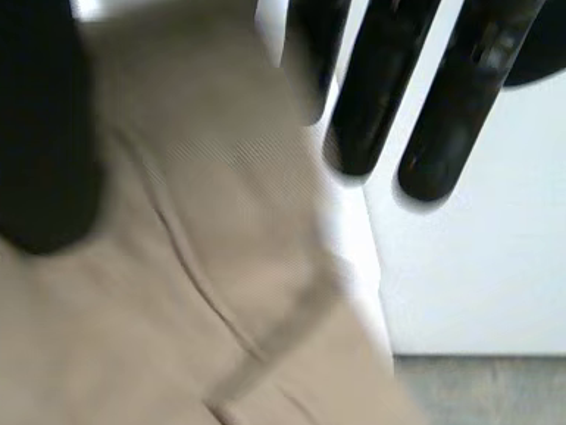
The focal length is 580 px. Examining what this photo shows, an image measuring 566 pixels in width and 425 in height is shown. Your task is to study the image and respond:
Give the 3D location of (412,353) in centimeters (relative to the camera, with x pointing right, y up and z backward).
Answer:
(18.8, -20.7, -86.3)

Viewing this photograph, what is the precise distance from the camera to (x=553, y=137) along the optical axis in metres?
0.629

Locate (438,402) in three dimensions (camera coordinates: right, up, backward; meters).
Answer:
(0.212, -0.259, -0.804)

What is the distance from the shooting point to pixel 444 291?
0.781 meters

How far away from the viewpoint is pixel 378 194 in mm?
714

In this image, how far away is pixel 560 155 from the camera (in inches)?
25.17

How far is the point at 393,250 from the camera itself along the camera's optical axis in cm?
75.6

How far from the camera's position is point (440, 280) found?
0.771m

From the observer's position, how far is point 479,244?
0.730 m

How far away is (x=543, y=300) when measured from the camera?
0.762 metres

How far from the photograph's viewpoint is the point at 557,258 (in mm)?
720

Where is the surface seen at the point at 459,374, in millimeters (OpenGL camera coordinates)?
(248, -229, -836)
